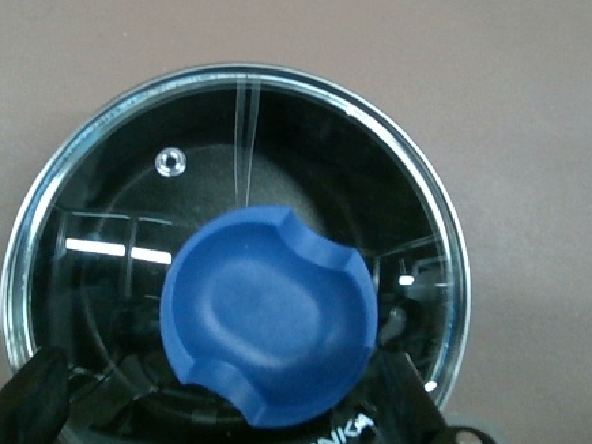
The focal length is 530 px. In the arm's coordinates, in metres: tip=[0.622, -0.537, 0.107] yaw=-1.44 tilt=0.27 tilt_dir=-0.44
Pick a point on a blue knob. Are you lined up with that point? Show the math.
Blue knob: pixel (267, 312)
Where the gripper would land: (224, 381)
Gap right in the image ≈ 0.011 m
Gap up in the image ≈ 0.023 m
Image right, in the arm's axes = (cos(yaw), sin(yaw)) = (cos(-1.44), sin(-1.44)) = (0.130, -0.991)
Image up, in the arm's axes = (-sin(yaw), cos(yaw)) = (0.991, 0.130)
Move = gap right × image right + gap up × image up = 0.011 × (0.130, -0.991) + 0.023 × (0.991, 0.130) = (0.024, -0.008) m
Goal = tip + move = (0.622, -0.537) + (0.024, -0.008) = (0.646, -0.545) m
Distance to move = √(0.024² + (-0.008)²) = 0.025 m
Lined up (within 0.02 m)? 0.025 ≥ 0.02, so no
